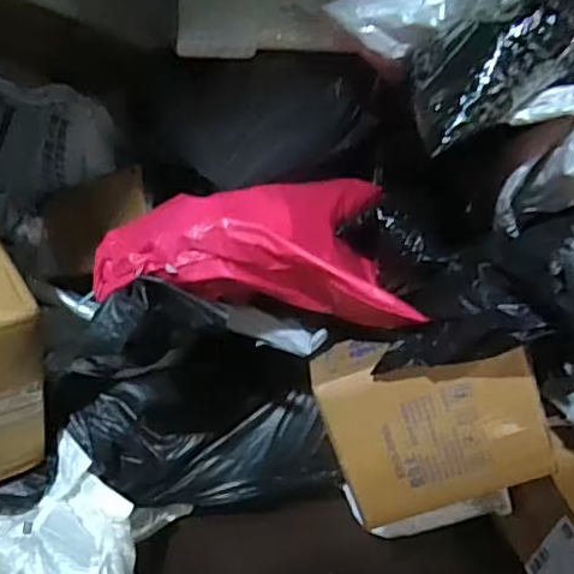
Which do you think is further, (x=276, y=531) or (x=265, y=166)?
(x=276, y=531)

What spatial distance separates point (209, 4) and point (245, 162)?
0.119 m

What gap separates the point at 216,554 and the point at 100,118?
0.459 m

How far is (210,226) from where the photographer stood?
0.457 m

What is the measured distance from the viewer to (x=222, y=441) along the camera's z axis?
2.197 feet

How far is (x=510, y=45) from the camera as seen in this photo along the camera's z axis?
415 millimetres

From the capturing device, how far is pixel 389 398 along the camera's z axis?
1.666 ft

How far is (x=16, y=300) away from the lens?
0.537 m

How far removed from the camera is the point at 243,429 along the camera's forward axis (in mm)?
674

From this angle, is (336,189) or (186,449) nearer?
(336,189)

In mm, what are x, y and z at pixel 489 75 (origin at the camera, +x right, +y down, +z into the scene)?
(117, -121, 417)

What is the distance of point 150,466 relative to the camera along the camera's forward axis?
65.1 cm

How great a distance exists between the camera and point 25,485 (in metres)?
0.642

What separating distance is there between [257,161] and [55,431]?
327 mm

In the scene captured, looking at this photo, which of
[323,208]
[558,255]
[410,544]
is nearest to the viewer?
[558,255]

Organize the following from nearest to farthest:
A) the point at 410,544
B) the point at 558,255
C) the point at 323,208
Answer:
the point at 558,255, the point at 323,208, the point at 410,544

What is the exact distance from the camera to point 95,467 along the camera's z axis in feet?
2.075

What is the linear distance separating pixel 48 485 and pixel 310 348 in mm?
299

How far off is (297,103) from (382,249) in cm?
13.7

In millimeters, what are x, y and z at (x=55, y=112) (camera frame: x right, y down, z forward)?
(-215, -159, 642)

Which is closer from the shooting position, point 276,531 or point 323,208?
point 323,208

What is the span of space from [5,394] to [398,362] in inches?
13.31

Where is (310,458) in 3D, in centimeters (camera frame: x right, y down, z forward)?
(2.3, 17.4, 67.7)
